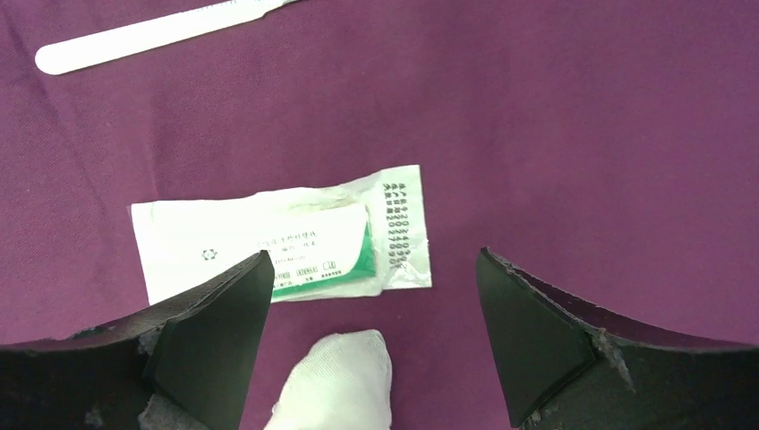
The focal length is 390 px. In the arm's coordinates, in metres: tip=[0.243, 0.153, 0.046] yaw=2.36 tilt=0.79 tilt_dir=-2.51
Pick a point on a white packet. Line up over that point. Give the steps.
White packet: at (317, 226)
Spot straight below the gripper: (363, 244)
Offset right in the image ≈ -0.021 m
Offset up in the image ≈ 0.009 m
Image right, in the arm's axes = (cos(yaw), sin(yaw)) = (cos(2.36), sin(2.36)) = (-0.710, 0.704)
Image up, in the arm's axes = (-sin(yaw), cos(yaw)) = (-0.704, -0.710)
Move = offset right × image right + offset up × image up = -0.021 × (-0.710, 0.704) + 0.009 × (-0.704, -0.710) = (0.009, -0.021) m
Target = tip + move = (0.243, 0.153) + (0.009, -0.021) = (0.252, 0.132) m
Distance to move = √(0.009² + (-0.021)²) = 0.023 m
Lined up to begin with (within 0.02 m)? 0.023 ≥ 0.02, so no
